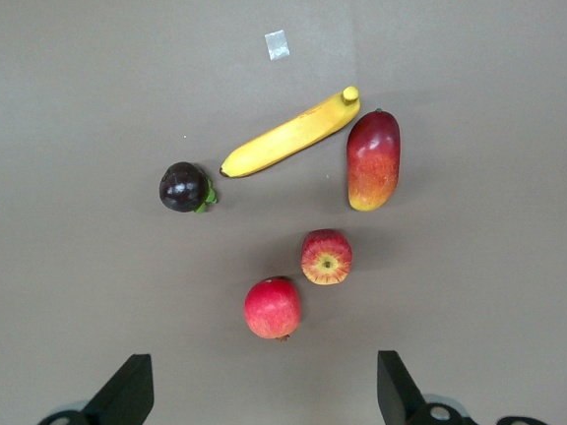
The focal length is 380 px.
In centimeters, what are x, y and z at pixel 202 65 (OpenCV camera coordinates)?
(-10.0, -18.2, 47.4)

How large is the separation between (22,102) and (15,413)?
0.515 m

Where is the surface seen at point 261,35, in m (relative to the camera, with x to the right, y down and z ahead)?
(-0.027, -0.213, 0.460)

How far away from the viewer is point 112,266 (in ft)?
1.826

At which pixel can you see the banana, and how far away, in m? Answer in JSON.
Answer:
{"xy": [288, 135], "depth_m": 0.453}

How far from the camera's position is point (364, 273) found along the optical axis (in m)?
0.533

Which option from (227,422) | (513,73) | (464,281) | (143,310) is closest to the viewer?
(513,73)

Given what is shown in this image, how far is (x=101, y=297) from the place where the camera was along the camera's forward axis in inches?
22.53

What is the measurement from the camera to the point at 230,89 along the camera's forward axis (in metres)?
0.479

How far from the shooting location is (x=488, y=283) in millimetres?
524

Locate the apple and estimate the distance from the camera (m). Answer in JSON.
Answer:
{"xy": [327, 257], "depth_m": 0.462}

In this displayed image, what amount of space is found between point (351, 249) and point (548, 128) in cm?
28.8

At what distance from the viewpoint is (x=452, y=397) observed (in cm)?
57.9

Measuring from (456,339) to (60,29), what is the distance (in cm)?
67.6

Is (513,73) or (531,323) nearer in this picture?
(513,73)

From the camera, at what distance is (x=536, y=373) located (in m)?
0.557

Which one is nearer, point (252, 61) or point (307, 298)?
point (252, 61)

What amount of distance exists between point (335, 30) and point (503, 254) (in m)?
0.368

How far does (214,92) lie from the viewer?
48.2cm
